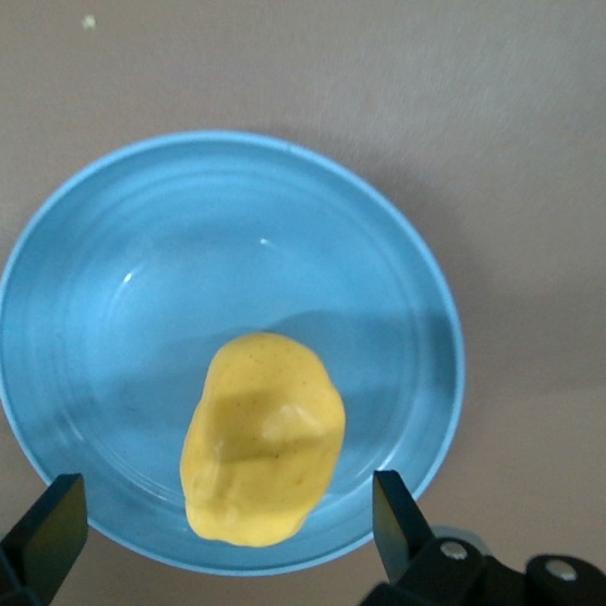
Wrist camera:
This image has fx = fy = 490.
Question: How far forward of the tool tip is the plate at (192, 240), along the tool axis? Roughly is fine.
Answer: About 56 mm, forward only.

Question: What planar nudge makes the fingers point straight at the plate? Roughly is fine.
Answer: Translate 18 mm to the left and 81 mm up.

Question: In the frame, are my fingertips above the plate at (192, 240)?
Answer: No.

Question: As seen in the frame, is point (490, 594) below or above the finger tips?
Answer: Point (490, 594) appears below the finger tips in the frame.

